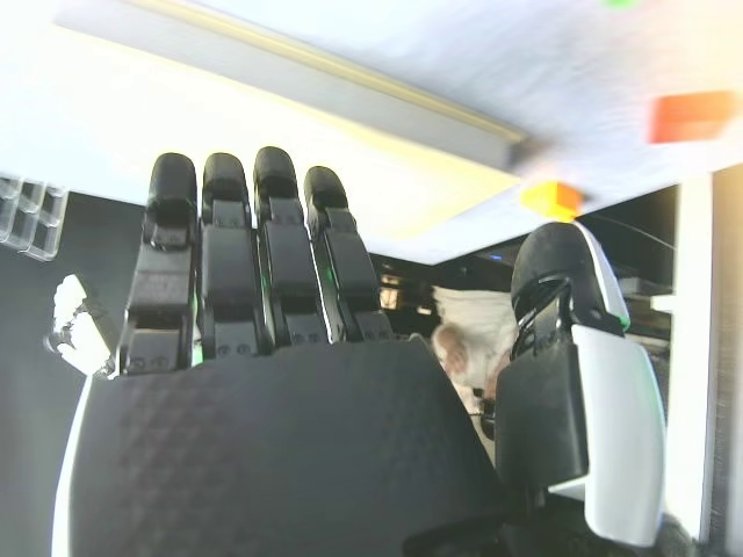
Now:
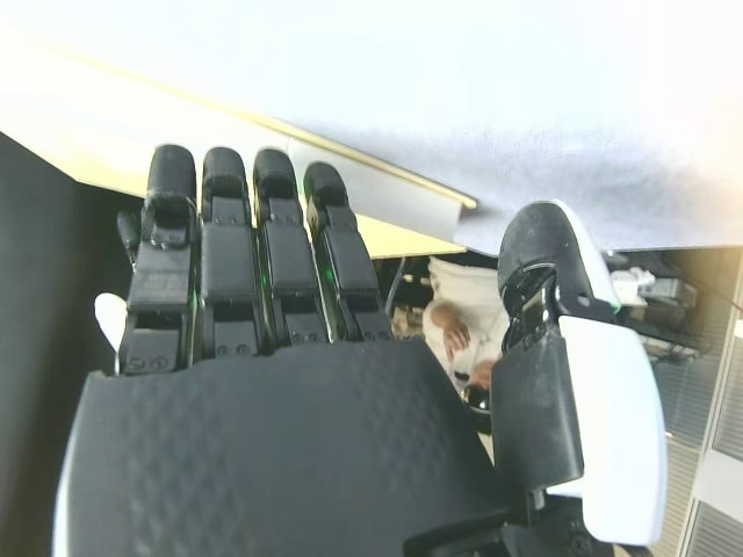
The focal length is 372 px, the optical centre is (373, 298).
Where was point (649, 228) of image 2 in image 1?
[465, 225]
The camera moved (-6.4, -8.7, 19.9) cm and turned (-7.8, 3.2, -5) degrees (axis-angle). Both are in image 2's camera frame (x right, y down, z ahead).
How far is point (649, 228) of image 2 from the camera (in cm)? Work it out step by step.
In image 1: (465, 225)
Lens distortion: too large to triangulate
Depth ≈ 19.7 cm
